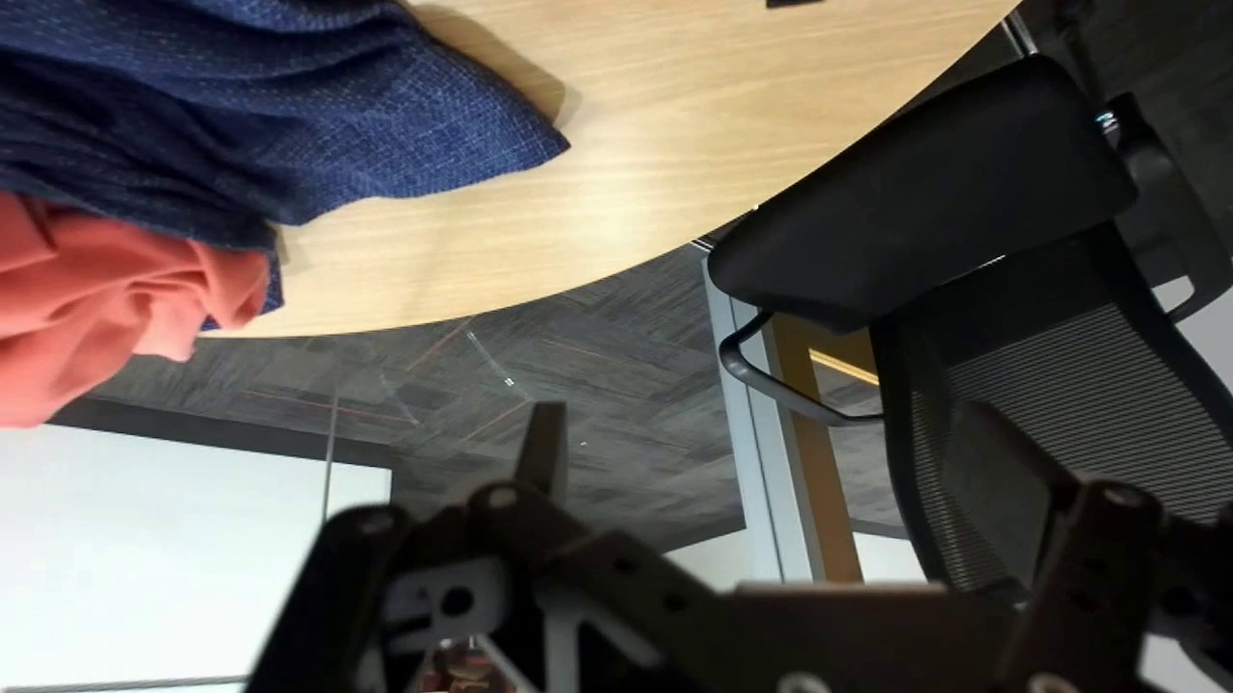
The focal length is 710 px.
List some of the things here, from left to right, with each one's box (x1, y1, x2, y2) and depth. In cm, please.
coral pink cloth: [0, 192, 269, 426], 31.3 cm
dark blue cloth: [0, 0, 568, 257], 33.5 cm
black mesh office chair: [708, 58, 1233, 590], 104.9 cm

